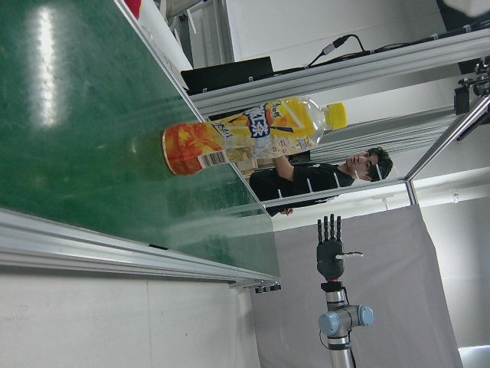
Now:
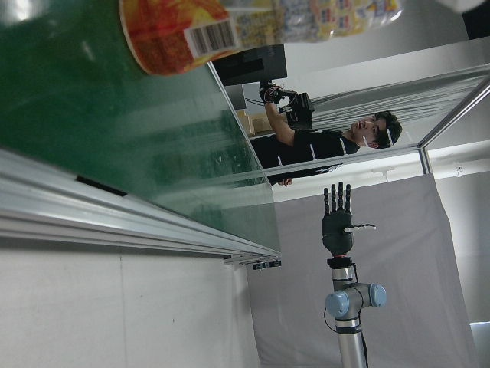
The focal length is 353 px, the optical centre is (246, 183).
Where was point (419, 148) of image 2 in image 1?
[406, 181]
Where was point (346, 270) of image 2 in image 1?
[338, 293]
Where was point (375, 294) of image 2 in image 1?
[363, 315]
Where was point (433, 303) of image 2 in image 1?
[422, 324]
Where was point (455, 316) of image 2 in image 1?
[442, 336]
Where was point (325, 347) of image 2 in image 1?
[322, 366]
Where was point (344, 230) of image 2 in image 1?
[336, 257]
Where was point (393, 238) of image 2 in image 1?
[384, 264]
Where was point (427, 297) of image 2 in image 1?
[416, 318]
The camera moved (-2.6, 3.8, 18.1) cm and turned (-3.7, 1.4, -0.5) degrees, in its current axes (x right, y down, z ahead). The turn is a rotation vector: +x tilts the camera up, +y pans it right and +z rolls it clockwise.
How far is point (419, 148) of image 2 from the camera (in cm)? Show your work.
Same point in image 1: (406, 181)
Lens distortion: small
Without the rotation = (406, 181) rotated by (3.7, -1.4, 0.5) degrees = (396, 160)
Parallax in x = 396 - 419 = -23 px
Pixels from centre = 396 - 246 = 150 px
Depth = (focal length · move right - pixels from centre · move ahead) / parallax = (353 · (-2.6) - 150 · 18.1) / (-23) = (-917.8 - 2715) / (-23) = -3632.8 / (-23) = 157.9 cm
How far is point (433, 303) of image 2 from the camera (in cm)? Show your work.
Same point in image 1: (422, 324)
Lens distortion: small
Without the rotation = (422, 324) rotated by (3.7, -1.4, 0.5) degrees = (406, 298)
Parallax in x = 406 - 433 = -27 px
Pixels from centre = 406 - 246 = 160 px
Depth = (focal length · move right - pixels from centre · move ahead) / parallax = (353 · (-2.6) - 160 · 18.1) / (-27) = (-917.8 - 2896) / (-27) = -3813.8 / (-27) = 141.3 cm
